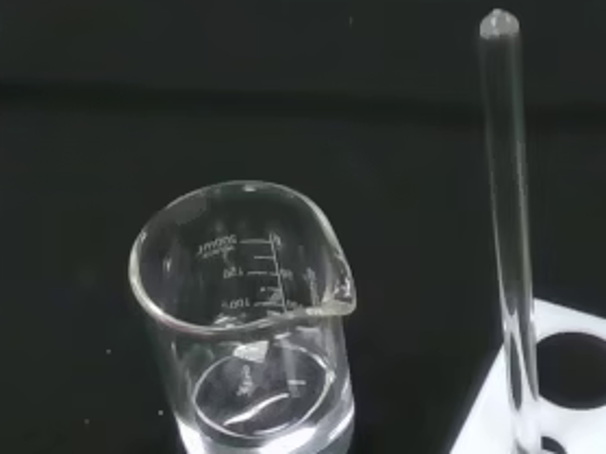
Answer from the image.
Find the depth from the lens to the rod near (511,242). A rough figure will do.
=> approx. 0.30 m
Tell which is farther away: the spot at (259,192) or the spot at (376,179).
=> the spot at (376,179)
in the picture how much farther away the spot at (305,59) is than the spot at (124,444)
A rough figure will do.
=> approx. 0.15 m
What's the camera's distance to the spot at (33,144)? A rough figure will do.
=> approx. 0.62 m
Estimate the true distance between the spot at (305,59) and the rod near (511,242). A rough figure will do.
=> approx. 0.36 m
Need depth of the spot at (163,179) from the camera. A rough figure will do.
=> approx. 0.60 m
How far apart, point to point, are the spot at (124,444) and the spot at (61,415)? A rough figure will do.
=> approx. 0.03 m
